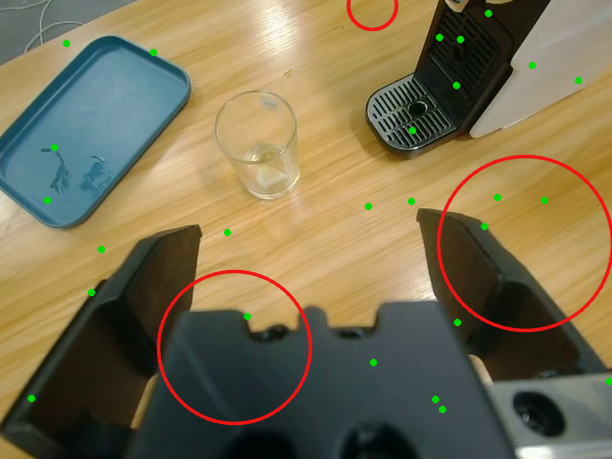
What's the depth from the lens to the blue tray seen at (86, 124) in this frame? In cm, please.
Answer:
Around 37.0 centimetres.
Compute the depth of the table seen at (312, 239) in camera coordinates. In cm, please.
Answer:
Around 31.2 centimetres.
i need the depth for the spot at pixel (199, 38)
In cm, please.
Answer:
Around 40.4 centimetres.
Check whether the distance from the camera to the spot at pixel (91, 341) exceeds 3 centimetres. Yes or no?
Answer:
Yes.
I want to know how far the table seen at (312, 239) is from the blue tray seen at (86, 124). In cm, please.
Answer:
Around 31.6 centimetres.
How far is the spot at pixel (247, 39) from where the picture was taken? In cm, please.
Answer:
Around 39.9 centimetres.
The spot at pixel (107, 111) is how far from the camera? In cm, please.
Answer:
Around 37.4 centimetres.
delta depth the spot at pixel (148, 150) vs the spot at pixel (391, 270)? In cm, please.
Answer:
Around 5.9 centimetres.
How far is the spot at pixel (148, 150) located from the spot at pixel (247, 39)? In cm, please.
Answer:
Around 19.4 centimetres.
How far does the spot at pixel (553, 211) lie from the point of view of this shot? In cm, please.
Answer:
Around 30.5 centimetres.
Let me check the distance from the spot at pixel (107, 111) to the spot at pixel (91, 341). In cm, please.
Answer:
Around 40.5 centimetres.
